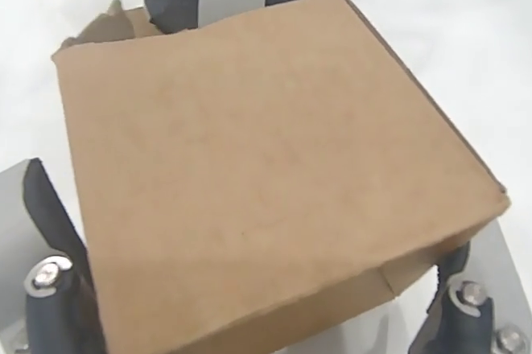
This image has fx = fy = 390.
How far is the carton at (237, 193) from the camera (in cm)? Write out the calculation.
Physical size ≈ 8.5 cm
Edges: (84, 228), (466, 142)
Apparent size = √((466 - 84)² + (228 - 142)²) = 392 px
Distance from the camera = focal length × physical size / apparent size = 390 × 8.5 / 392 = 8.5 cm
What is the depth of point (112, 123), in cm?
9.2
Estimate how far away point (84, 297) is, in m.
0.080
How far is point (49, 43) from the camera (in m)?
0.216
